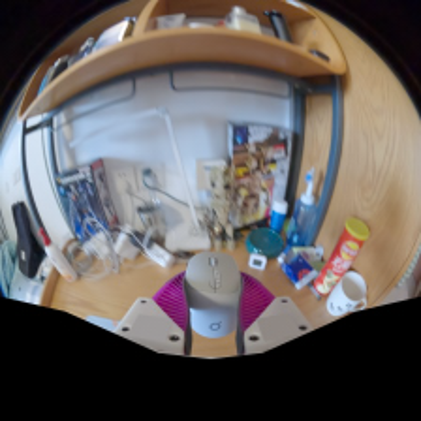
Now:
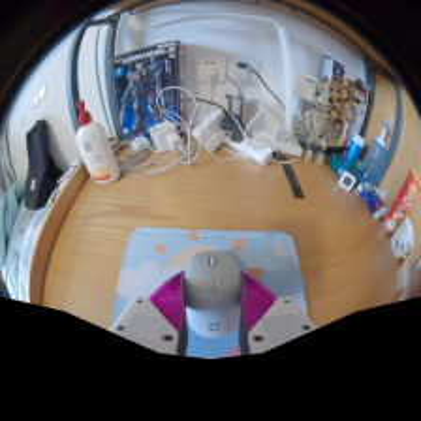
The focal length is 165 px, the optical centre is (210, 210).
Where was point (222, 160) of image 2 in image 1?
[140, 266]
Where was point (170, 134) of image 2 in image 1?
[103, 247]
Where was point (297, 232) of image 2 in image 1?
hidden
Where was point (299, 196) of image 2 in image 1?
hidden
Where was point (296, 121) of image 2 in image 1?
[205, 211]
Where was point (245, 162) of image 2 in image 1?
[155, 266]
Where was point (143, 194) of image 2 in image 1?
[90, 294]
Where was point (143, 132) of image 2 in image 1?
[90, 239]
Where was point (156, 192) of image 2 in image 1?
[97, 293]
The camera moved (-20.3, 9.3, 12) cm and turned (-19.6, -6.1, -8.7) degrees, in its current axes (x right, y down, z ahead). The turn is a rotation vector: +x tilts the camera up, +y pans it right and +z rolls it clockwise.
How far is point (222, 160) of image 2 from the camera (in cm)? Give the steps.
Same point in image 1: (140, 266)
Lens distortion: too large to triangulate
Depth ≈ 37.0 cm
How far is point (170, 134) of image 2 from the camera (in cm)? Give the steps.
Same point in image 1: (103, 247)
Lens distortion: too large to triangulate
Depth ≈ 36.5 cm
